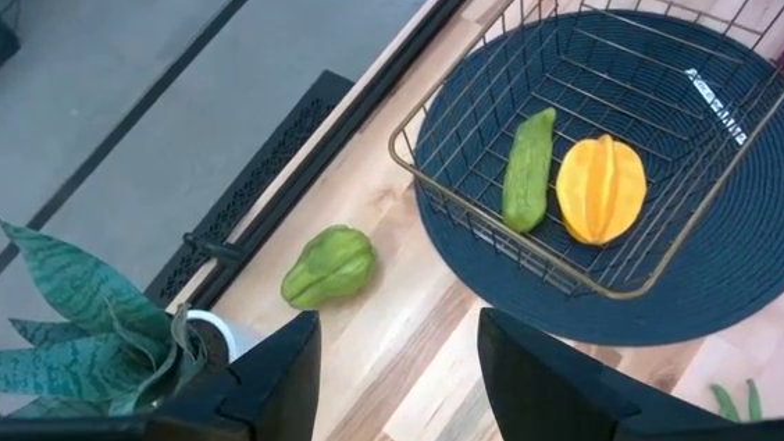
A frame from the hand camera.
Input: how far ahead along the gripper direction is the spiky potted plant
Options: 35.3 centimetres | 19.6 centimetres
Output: 19.6 centimetres
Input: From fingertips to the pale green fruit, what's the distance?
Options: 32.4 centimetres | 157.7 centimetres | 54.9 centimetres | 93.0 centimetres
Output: 32.4 centimetres
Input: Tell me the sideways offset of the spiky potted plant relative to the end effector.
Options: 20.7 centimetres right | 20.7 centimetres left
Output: 20.7 centimetres left
